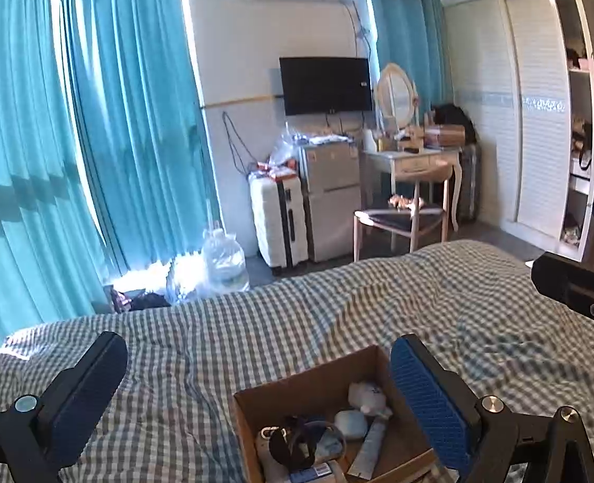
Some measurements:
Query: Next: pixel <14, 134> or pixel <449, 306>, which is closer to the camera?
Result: Pixel <449, 306>.
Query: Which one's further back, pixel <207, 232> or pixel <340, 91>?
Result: Pixel <340, 91>.
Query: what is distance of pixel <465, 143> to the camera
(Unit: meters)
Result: 2.39 m.
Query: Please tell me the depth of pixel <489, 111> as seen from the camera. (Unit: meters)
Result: 2.28 m.
